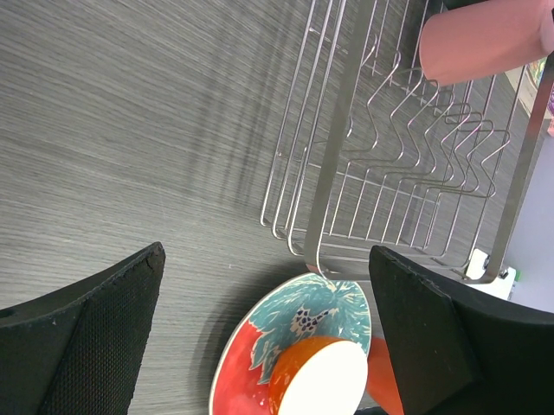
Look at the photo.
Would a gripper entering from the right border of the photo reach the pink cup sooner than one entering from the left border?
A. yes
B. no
A
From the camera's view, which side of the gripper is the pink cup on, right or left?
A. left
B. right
B
